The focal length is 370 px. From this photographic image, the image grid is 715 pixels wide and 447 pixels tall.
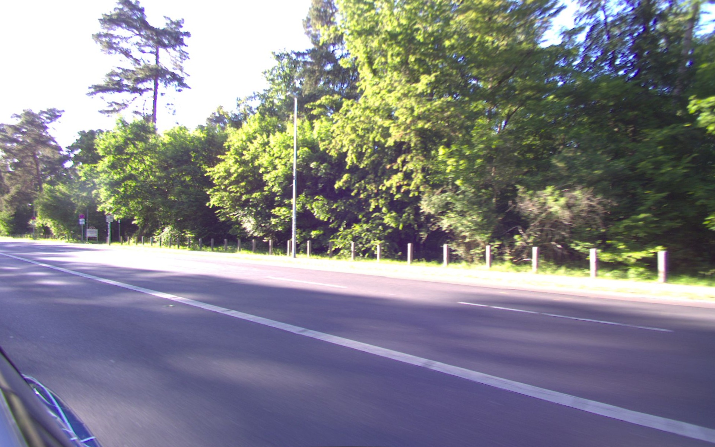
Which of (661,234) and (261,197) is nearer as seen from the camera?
(661,234)

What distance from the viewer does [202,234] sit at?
29.8 m

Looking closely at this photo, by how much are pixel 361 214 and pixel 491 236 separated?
7.00 meters

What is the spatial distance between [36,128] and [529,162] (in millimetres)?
64247

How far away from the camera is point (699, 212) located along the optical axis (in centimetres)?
1206

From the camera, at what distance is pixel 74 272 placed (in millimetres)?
13449

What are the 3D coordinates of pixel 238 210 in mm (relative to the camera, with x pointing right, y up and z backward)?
(-7417, 752, -24341)

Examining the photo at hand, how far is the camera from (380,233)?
1797cm

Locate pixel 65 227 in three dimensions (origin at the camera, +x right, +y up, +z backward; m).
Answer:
(-39.20, -0.70, -50.84)

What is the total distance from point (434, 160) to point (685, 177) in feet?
29.1

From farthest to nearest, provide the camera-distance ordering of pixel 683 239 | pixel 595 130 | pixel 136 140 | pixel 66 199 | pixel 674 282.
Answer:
pixel 66 199
pixel 136 140
pixel 595 130
pixel 683 239
pixel 674 282

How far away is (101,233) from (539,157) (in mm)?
51598

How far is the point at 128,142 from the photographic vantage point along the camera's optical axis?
31.7 meters

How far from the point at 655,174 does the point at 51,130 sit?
6819 centimetres

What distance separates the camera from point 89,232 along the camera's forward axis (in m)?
45.6

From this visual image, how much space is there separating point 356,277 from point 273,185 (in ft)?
40.1

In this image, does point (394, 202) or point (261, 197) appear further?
point (261, 197)

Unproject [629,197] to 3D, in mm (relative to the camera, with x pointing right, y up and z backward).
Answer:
(10305, 895, -13790)

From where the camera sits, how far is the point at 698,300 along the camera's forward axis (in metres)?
7.28

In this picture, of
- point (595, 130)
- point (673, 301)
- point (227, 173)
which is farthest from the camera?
point (227, 173)

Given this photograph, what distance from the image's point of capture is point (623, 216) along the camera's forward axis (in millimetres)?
14115

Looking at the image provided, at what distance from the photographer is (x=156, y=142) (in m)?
32.6

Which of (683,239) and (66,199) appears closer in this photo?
(683,239)
